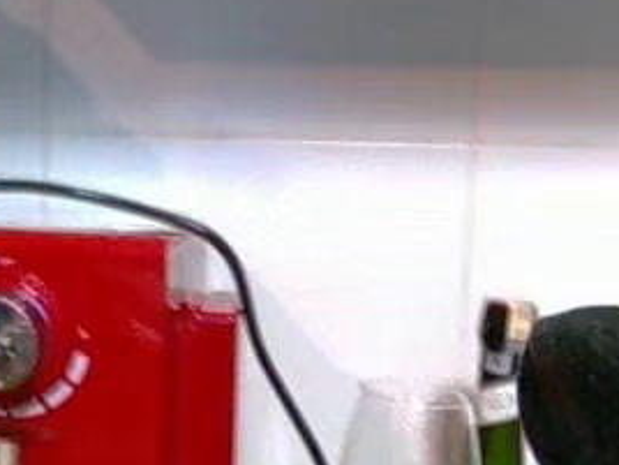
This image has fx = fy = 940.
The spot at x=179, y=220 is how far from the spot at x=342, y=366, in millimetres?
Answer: 145 millimetres
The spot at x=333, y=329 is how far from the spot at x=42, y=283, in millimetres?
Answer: 244 millimetres
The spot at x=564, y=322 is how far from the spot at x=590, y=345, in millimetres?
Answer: 6 millimetres
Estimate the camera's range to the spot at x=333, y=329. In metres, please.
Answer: 0.615 metres
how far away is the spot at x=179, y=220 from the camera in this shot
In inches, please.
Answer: 24.2 inches
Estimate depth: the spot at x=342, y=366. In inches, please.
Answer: 24.2 inches
